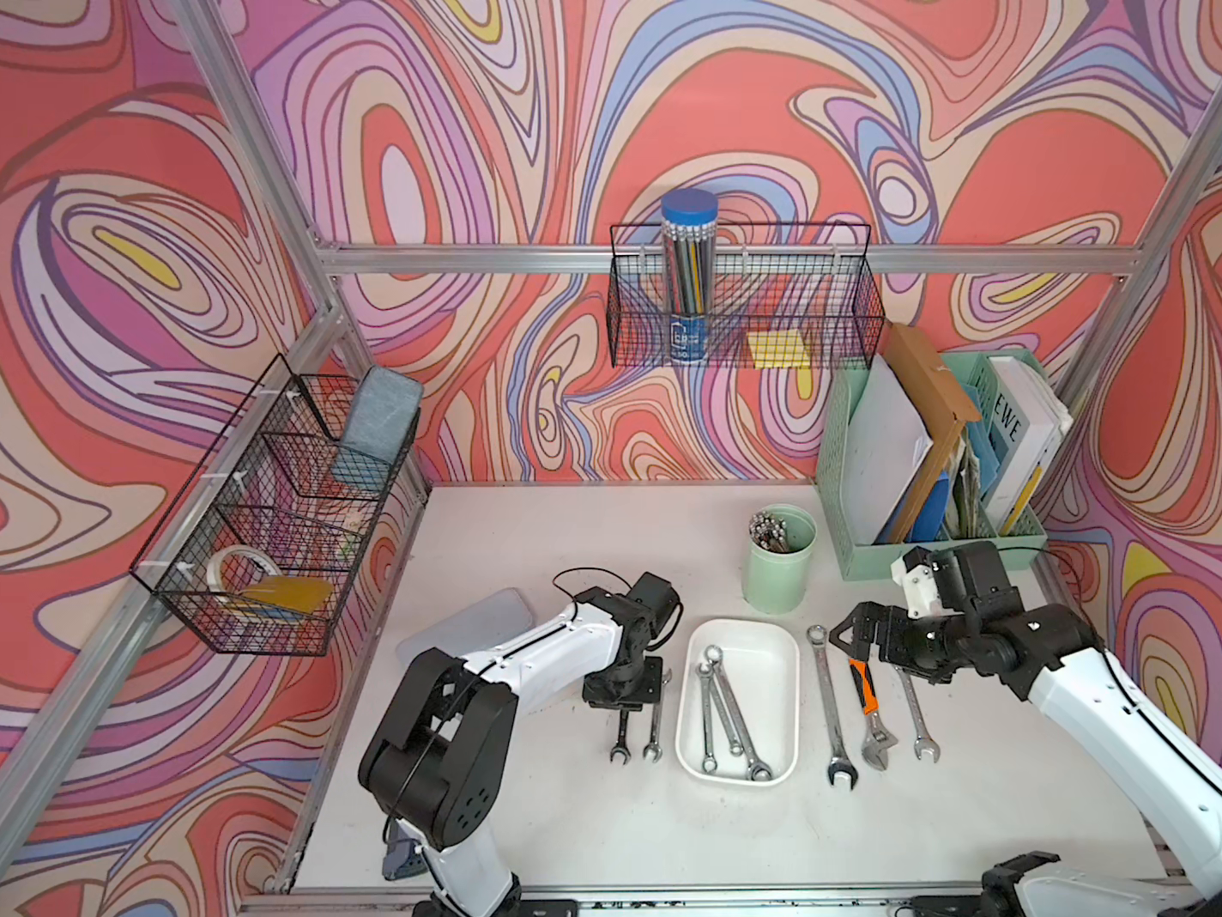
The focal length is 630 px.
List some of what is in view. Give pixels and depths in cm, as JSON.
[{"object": "large silver combination wrench", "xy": [840, 766], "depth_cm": 87.5}, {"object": "brown cardboard folder", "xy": [942, 408], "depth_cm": 85.9}, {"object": "yellow sticky notes", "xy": [789, 349], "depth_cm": 93.1}, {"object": "drill bits in cup", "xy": [771, 533], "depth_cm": 92.1}, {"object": "green cup", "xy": [776, 579], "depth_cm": 98.4}, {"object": "clear tape roll", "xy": [215, 582], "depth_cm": 66.6}]
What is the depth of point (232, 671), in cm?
76.8
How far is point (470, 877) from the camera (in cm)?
58.3
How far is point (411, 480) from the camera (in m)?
1.215
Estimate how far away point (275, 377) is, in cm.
83.3
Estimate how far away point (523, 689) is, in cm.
51.3
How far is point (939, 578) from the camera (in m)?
0.643
